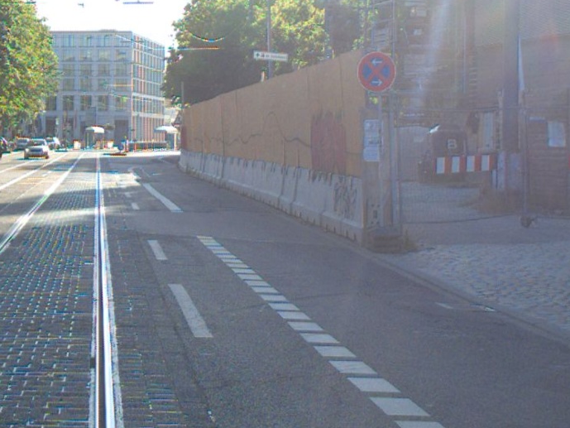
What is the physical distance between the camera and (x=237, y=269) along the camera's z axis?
16.4 m

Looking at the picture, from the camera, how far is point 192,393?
8020mm

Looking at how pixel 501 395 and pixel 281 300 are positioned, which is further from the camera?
pixel 281 300

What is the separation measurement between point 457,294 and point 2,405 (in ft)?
29.0

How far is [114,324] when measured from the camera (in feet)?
35.9

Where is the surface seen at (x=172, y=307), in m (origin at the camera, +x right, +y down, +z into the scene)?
(-1.04, 0.82, 12.34)

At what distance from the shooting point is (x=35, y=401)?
7.58m

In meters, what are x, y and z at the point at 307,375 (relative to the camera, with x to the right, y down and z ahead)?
(0.14, 1.00, 8.84)

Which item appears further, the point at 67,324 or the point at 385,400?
the point at 67,324

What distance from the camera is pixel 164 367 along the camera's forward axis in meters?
8.93

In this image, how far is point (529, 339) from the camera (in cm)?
1148

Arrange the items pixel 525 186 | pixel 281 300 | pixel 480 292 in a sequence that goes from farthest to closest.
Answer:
pixel 525 186, pixel 480 292, pixel 281 300

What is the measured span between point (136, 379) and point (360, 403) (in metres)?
1.42

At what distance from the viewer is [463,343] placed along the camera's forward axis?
1086 centimetres

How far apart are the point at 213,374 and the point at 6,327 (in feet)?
8.09

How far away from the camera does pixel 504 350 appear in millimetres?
10653

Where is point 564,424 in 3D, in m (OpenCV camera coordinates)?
(1.55, 1.12, 7.79)

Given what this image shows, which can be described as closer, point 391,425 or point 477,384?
point 391,425

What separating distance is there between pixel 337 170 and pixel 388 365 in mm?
15367

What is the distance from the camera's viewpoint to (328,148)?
25.9 m

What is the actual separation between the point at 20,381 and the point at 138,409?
3.56 feet

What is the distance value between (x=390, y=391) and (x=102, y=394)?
179 centimetres

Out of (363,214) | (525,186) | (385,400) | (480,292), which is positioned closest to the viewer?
(385,400)
